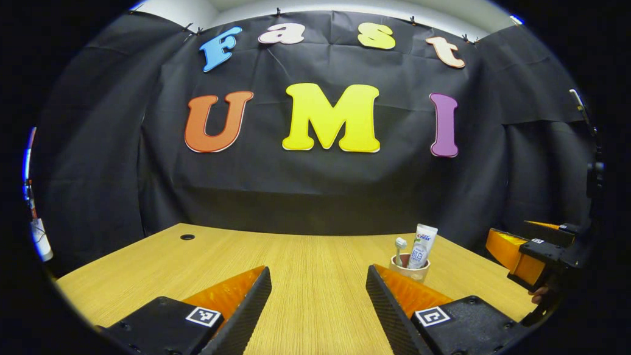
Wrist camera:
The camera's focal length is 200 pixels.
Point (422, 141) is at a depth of 0.535 m.
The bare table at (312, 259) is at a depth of 0.337 m.
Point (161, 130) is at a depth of 0.506 m.
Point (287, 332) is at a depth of 0.141 m.
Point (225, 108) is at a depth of 0.529 m.
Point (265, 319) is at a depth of 0.158 m.
